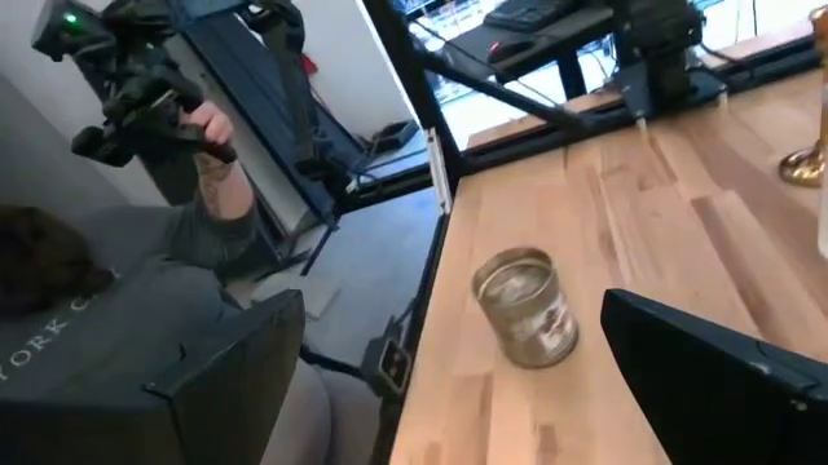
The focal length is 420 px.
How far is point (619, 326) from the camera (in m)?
0.099
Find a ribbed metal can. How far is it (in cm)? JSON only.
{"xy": [515, 284], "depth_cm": 39.2}
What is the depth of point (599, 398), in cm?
34.7
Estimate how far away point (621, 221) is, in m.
0.501
